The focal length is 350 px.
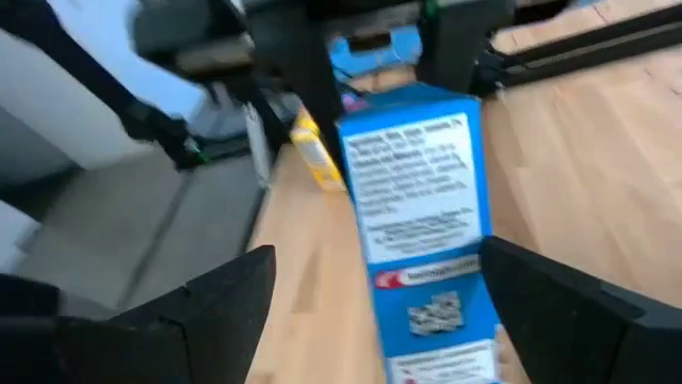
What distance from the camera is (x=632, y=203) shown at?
0.372 metres

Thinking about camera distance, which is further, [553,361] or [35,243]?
[35,243]

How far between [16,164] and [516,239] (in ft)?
13.231

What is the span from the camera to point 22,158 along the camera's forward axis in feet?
9.645

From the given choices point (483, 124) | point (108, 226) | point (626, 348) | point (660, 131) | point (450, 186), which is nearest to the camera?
point (626, 348)

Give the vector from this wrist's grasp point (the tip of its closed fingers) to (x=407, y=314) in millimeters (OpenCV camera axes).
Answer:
(9, 21, 5)

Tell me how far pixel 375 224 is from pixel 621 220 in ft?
1.256

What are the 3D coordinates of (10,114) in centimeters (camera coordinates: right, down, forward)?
(-257.7, -59.7, 260.7)

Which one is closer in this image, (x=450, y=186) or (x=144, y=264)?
(x=450, y=186)

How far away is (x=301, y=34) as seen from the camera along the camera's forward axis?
12.5cm

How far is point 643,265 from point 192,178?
245.4 cm

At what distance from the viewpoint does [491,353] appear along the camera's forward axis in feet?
0.384

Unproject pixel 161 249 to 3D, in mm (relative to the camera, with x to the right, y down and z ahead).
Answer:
(-1089, 327, 2002)

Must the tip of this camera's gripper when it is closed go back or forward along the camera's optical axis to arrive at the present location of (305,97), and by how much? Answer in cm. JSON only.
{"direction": "forward", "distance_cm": 2.8}

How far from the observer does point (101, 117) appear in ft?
8.847

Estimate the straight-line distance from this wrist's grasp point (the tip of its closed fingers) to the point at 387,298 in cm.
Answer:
1.7

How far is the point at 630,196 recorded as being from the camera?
1.236 ft

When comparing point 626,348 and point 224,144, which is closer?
point 626,348

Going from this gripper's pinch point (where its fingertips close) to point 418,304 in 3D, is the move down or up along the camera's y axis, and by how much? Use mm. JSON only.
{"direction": "down", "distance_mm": 18}

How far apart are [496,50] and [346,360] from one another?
0.542 meters

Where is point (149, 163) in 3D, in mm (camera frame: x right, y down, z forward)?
(-1636, -242, 2829)

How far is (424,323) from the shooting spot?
0.114 m

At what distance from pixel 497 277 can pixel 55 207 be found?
151.84 inches

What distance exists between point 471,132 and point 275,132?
0.631 meters

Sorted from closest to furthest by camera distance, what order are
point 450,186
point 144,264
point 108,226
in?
point 450,186, point 144,264, point 108,226

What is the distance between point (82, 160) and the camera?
117.45 inches

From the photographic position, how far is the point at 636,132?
42.4 cm
